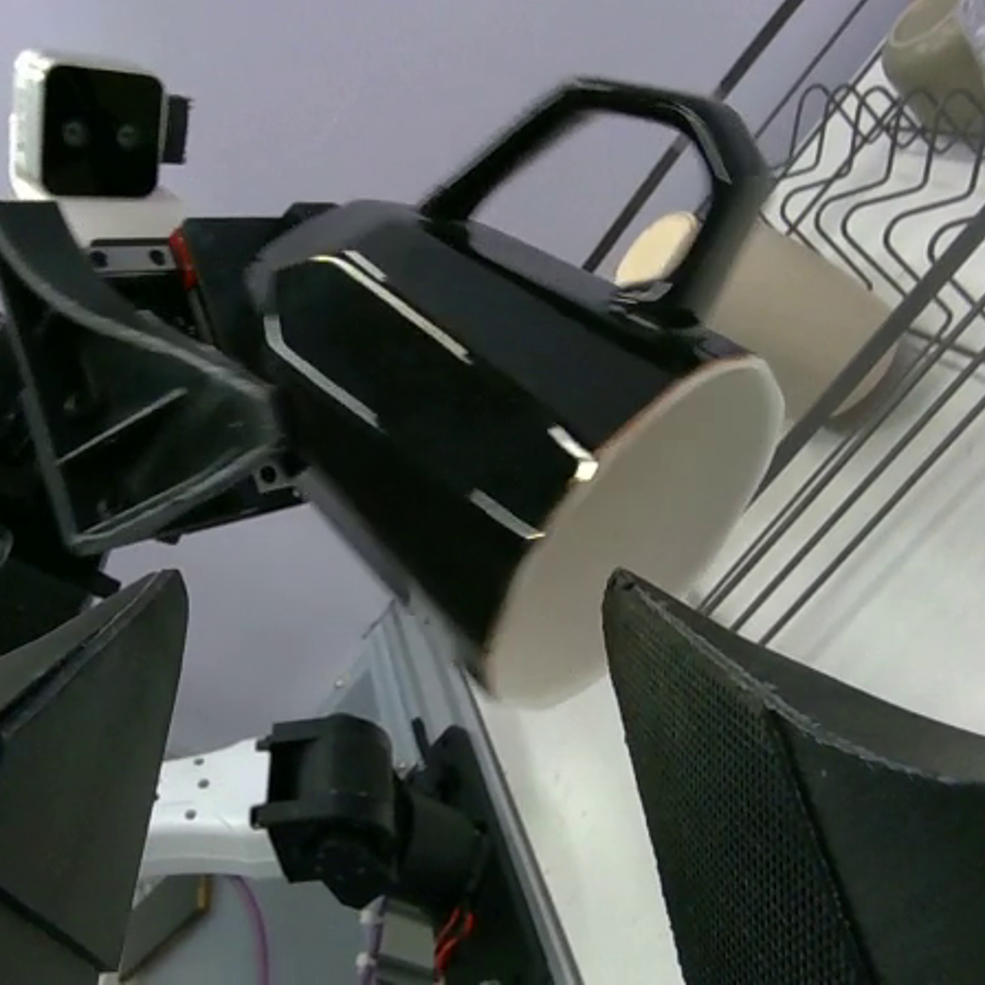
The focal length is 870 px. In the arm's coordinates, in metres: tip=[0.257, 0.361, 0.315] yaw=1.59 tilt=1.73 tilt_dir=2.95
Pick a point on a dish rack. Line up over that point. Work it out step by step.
Dish rack: pixel (983, 220)
Spot straight below the gripper: (451, 610)
Gap right in the picture ≈ 0.132 m
Gap up in the picture ≈ 0.216 m
Picture right, in the arm's axes = (cos(yaw), sin(yaw)) = (cos(1.59), sin(1.59)) = (-0.019, 1.000)
Picture up, in the arm's axes = (-sin(yaw), cos(yaw)) = (-1.000, -0.019)
Move = gap right × picture right + gap up × picture up = 0.132 × (-0.019, 1.000) + 0.216 × (-1.000, -0.019) = (-0.219, 0.128) m
Target = tip + move = (0.257, 0.361) + (-0.219, 0.128) = (0.038, 0.489) m
Length of the move = √((-0.219)² + 0.128²) = 0.254 m
Lined up before the move (within 0.02 m)? 0.254 ≥ 0.02, so no
